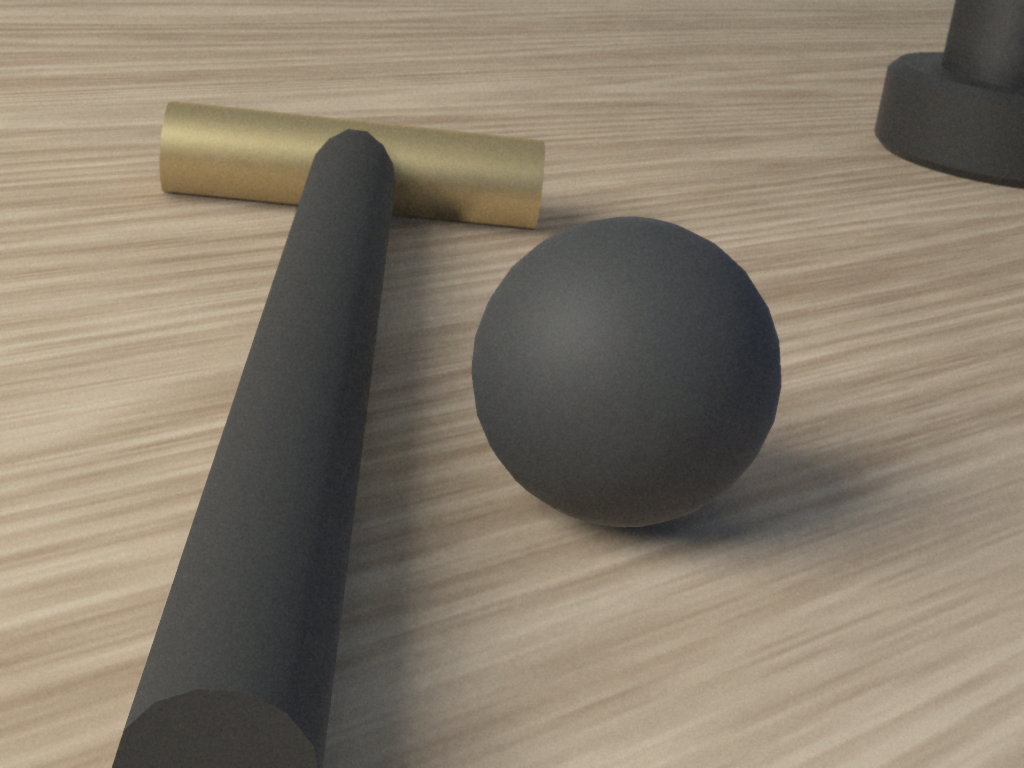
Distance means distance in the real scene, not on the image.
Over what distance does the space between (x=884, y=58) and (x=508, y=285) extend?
63.1 cm

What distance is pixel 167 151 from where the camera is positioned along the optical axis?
1.415 feet

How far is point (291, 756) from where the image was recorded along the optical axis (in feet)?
0.596

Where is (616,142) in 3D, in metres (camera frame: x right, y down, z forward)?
(0.040, -0.092, 0.575)

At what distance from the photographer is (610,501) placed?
0.859 ft

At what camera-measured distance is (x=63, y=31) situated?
647mm

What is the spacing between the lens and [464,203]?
17.36 inches

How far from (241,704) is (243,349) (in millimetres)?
172

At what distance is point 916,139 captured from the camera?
0.593 metres

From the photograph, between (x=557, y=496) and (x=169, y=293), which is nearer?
(x=557, y=496)

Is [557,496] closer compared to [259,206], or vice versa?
[557,496]

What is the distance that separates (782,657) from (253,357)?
0.112 metres

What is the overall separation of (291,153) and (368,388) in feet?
0.522

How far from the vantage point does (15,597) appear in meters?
0.237

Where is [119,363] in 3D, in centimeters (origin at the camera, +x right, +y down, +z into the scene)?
(-8.5, -0.4, 32.7)

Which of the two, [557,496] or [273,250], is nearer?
[557,496]

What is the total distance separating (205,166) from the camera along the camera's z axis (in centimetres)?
43.3
